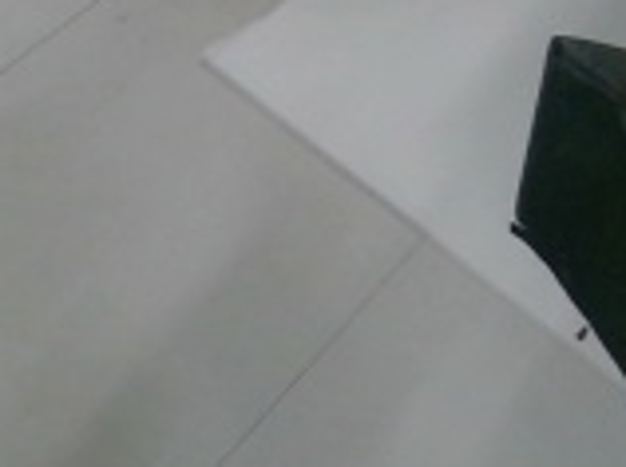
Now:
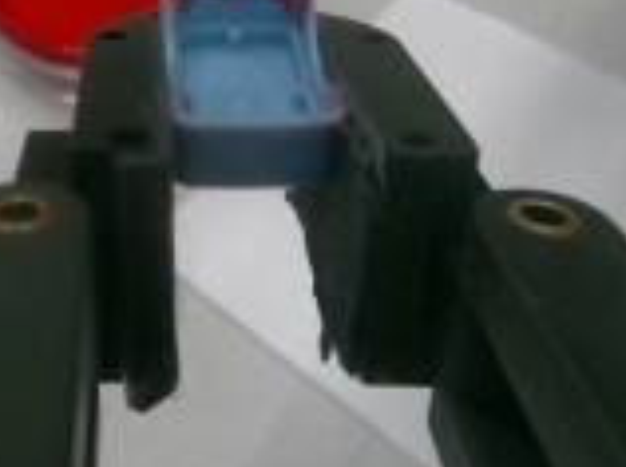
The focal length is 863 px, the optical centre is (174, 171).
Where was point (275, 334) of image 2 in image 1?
[336, 148]
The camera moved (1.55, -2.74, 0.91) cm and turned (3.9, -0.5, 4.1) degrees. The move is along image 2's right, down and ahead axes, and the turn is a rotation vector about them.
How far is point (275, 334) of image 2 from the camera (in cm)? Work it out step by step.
Match in image 1: (336, 148)
Lens distortion: small
With the camera's turn undone = (336, 148) rotated by (-3.9, 0.5, -4.1) degrees = (344, 195)
Parallax in y = 195 - 334 = -139 px
Pixels from centre = 195 - 171 = 24 px
Depth = (focal length * move down - pixels from centre * move ahead) / parallax = (863 * (-2.74) - 24 * 0.91) / (-139) = (-2364.62 - 21.84) / (-139) = -2386.46 / (-139) = 17.2 cm
